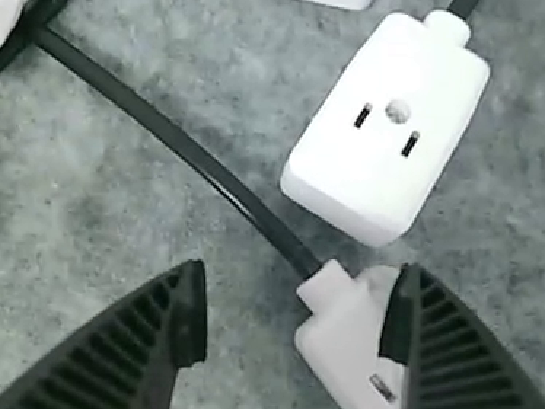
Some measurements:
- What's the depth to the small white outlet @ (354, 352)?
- 144mm or so.
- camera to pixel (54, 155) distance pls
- Somewhere near 163mm.
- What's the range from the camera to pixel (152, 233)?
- It's 162mm away.
